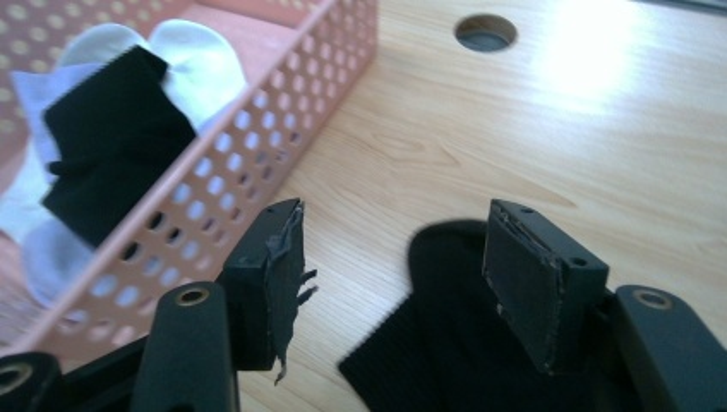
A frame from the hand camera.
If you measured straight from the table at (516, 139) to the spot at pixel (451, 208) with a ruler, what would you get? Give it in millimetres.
Approximately 69 mm.
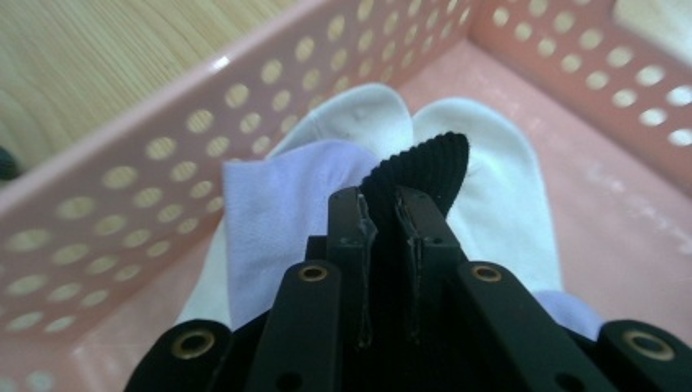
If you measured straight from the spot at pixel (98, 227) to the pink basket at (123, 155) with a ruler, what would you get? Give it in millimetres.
Approximately 30 mm.
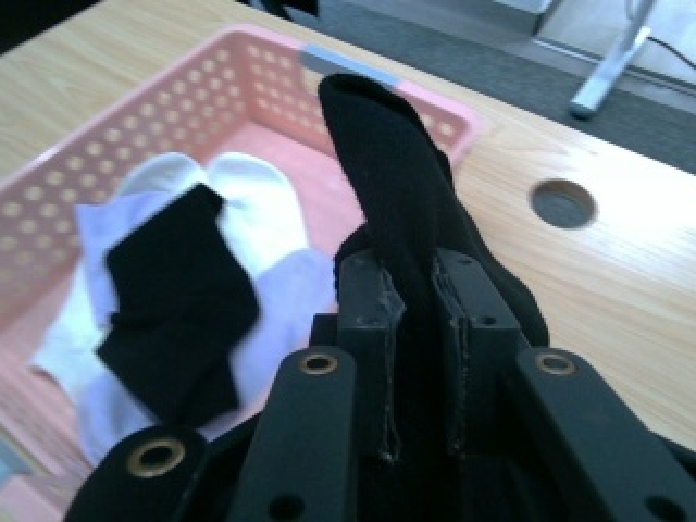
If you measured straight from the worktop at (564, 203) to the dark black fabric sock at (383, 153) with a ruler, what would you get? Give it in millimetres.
Approximately 309 mm.
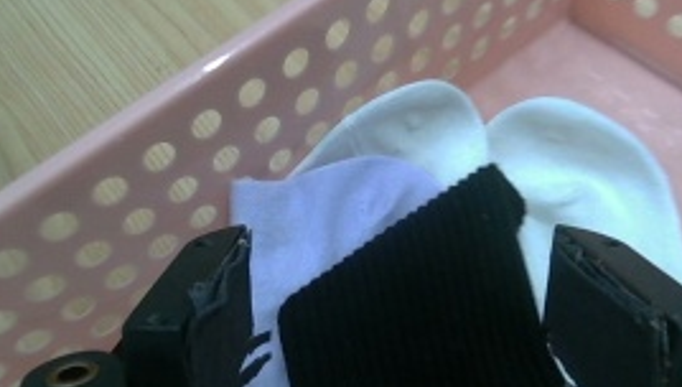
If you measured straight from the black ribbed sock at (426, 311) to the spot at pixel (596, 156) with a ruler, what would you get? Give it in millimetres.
Approximately 87 mm.
